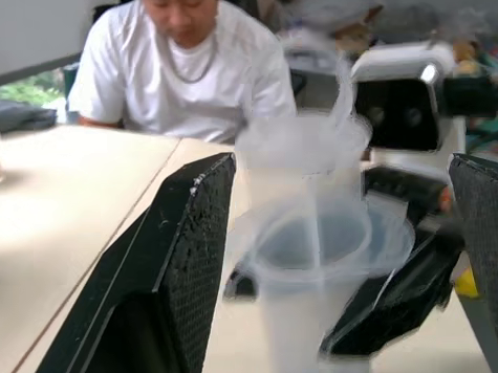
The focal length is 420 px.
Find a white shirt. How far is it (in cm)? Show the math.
Position in the image: (135, 79)
Edge pixels: (83, 53), (289, 81)
Span in the image = √((289 - 83)² + (81 - 53)²) = 208 px
Actual span ≈ 50.1 cm
Depth = focal length · actual span / span in the image = 420 · 50.1 / 208 = 101.2 cm
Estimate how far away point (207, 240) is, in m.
0.078
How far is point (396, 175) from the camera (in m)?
0.194
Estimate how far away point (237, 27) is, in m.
1.002
